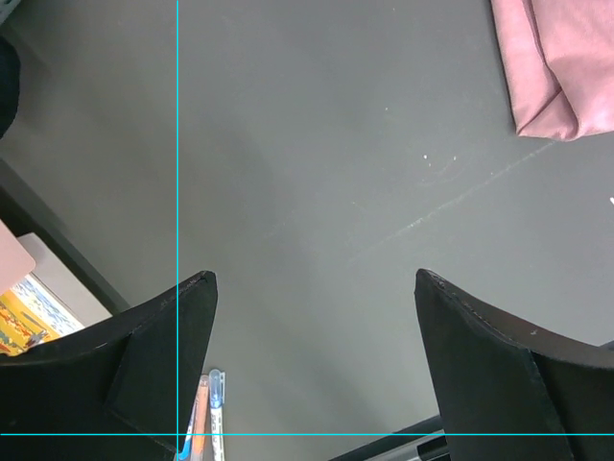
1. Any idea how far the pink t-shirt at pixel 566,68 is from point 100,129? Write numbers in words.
Three hundred thirty-five millimetres.
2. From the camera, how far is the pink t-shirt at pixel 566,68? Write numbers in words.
Two hundred thirty-seven millimetres.
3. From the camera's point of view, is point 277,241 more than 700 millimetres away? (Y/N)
N.
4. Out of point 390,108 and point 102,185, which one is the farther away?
Point 102,185.
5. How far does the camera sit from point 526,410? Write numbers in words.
Sixty-nine millimetres.
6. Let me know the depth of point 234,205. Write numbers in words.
Three hundred five millimetres.
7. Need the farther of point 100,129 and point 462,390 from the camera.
Point 100,129.
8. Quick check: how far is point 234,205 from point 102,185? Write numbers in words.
One hundred twelve millimetres.
